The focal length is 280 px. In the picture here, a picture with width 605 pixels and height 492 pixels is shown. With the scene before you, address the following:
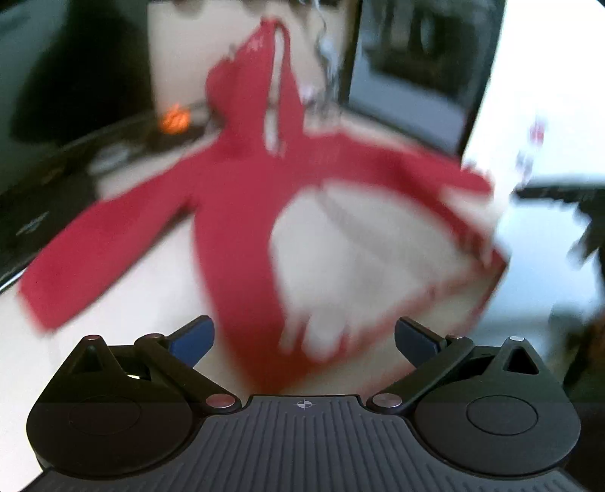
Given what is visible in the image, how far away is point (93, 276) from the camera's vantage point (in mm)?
241

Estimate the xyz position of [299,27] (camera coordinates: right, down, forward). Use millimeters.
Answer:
(-13, -544, 524)

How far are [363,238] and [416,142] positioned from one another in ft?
1.263

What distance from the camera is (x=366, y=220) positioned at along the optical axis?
0.364 metres

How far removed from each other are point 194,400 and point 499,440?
0.239 feet

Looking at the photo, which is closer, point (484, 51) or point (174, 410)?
point (174, 410)

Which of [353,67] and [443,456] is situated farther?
[353,67]

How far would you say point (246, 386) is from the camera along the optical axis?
0.202m

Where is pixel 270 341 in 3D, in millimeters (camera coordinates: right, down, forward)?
(-29, 75, 234)

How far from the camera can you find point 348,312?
26.4 cm

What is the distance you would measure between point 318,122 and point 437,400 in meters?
0.679

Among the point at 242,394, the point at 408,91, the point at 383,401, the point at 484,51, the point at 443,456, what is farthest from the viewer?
the point at 408,91

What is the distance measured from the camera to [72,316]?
0.213m

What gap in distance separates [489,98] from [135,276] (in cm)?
66.3

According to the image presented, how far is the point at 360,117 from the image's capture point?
661mm

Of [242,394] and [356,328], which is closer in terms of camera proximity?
[242,394]

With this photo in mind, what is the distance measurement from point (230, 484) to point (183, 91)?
2.029ft

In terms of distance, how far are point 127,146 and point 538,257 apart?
96.1 cm

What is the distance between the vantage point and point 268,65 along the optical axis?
1.309ft

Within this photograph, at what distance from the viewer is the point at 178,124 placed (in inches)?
17.91

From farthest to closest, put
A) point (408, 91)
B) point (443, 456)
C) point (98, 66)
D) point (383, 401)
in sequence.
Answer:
point (408, 91)
point (98, 66)
point (383, 401)
point (443, 456)

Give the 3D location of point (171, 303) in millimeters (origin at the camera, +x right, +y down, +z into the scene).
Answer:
(-128, 48, 248)

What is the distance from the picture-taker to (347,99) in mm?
665
